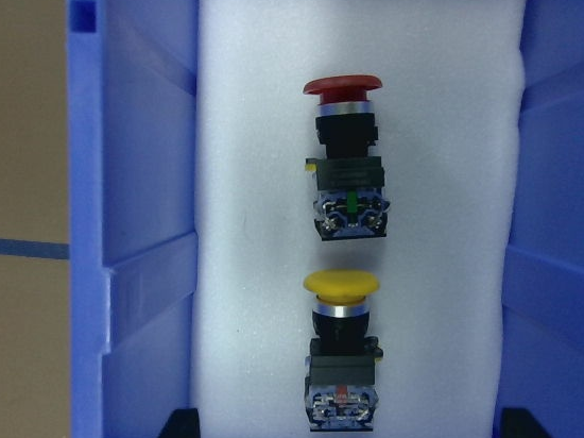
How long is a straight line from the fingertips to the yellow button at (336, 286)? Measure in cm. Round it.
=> 9 centimeters.
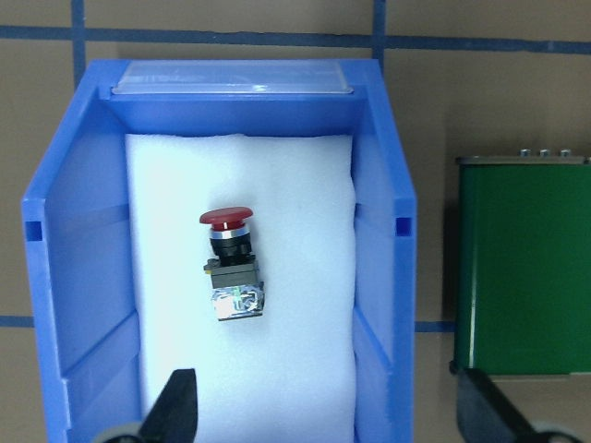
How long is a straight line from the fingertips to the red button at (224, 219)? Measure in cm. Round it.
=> 16 centimeters.
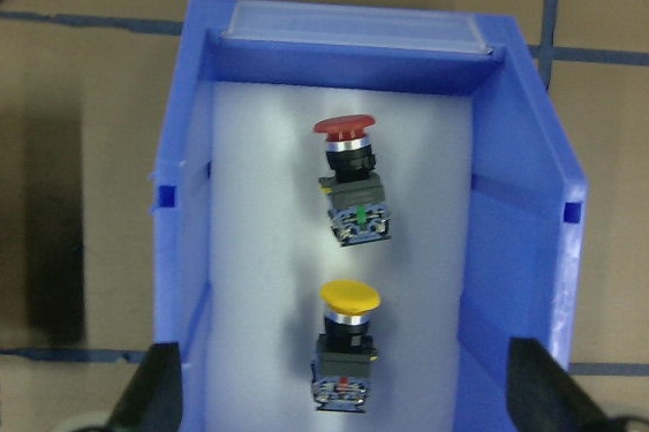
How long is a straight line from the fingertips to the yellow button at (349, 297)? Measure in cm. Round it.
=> 18 centimeters.
